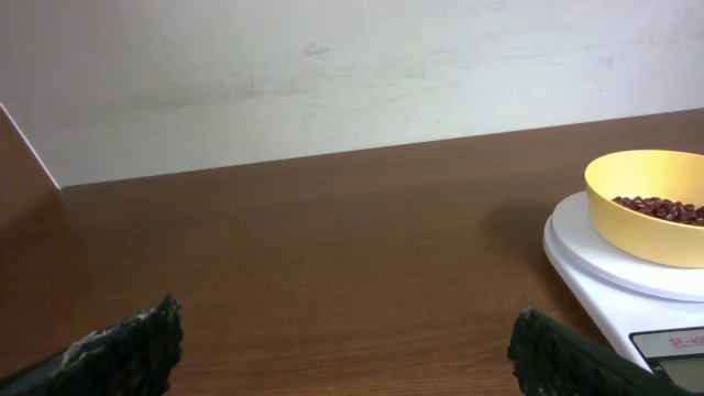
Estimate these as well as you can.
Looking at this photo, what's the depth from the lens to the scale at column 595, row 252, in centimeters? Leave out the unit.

28.9

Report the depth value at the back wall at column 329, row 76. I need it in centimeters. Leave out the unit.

56.7

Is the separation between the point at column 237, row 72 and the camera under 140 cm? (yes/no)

Yes.

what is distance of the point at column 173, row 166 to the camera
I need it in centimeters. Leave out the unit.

64.4

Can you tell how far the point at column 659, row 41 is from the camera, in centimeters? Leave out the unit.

54.0

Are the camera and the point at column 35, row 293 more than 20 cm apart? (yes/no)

Yes.

